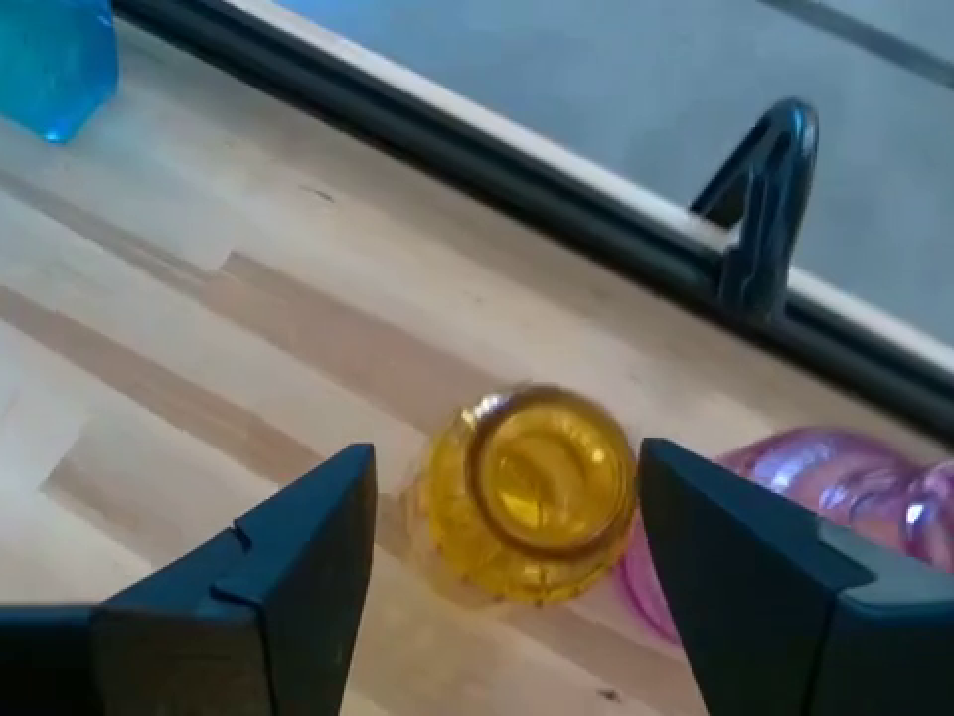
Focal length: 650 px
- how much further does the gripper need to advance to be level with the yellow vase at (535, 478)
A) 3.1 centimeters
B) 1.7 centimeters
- A) 3.1 centimeters
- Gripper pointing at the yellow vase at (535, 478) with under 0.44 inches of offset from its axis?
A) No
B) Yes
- A) No
